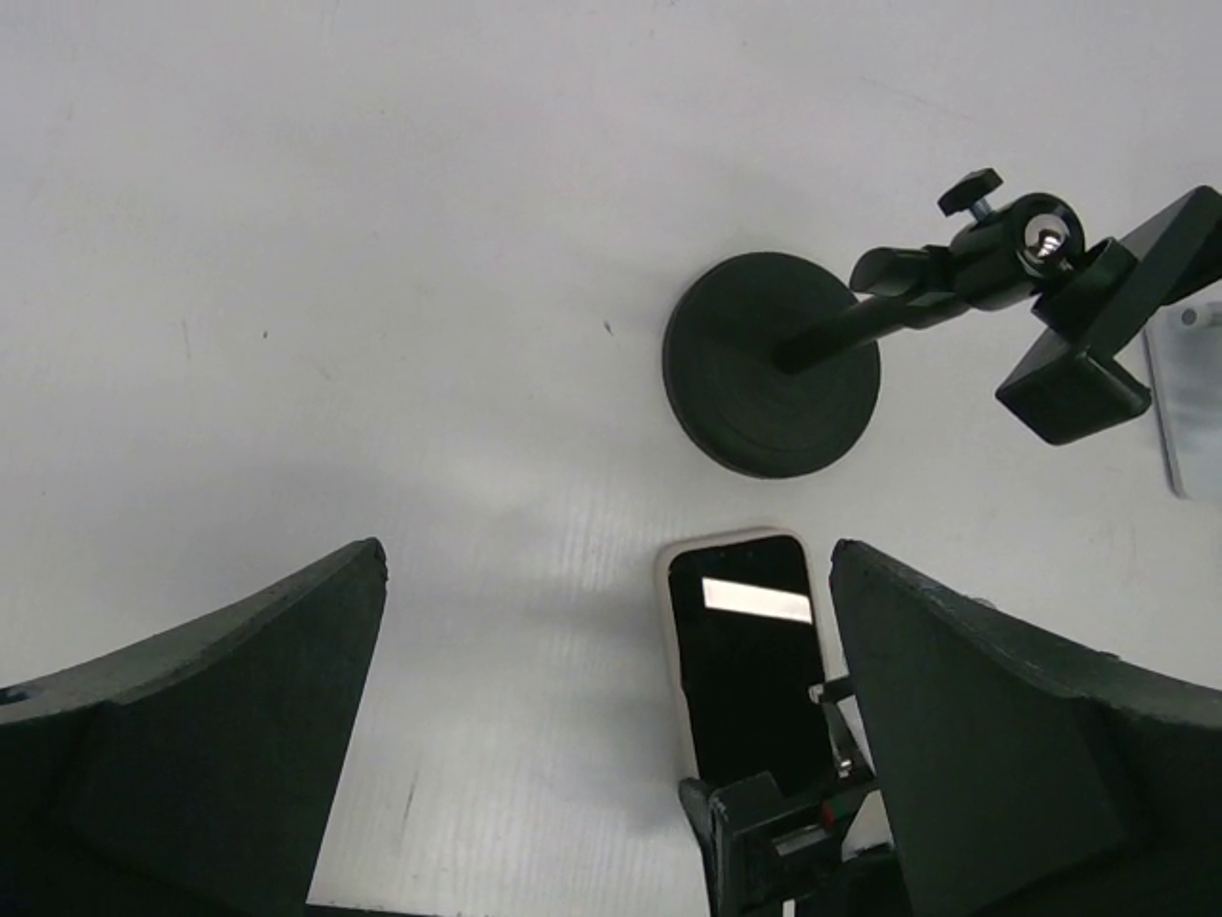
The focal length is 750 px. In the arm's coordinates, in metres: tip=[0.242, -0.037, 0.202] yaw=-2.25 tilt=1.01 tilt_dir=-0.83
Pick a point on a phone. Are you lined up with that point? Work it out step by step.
Phone: pixel (741, 650)
Where the gripper would land if lowered straight down: (512, 553)
Error right in the image ≈ 0.107 m
Error up in the image ≈ -0.046 m
Image right, in the arm's axes = (cos(yaw), sin(yaw)) = (cos(-2.25), sin(-2.25)) = (-0.628, -0.778)
Image up, in the arm's axes = (-sin(yaw), cos(yaw)) = (0.778, -0.628)
Move = error right × image right + error up × image up = 0.107 × (-0.628, -0.778) + (-0.046) × (0.778, -0.628) = (-0.103, -0.054) m
Goal = tip + move = (0.242, -0.037) + (-0.103, -0.054) = (0.139, -0.091) m
Distance to move = √((-0.103)² + (-0.054)²) = 0.116 m
Lined up (within 0.02 m)? 0.116 ≥ 0.02, so no
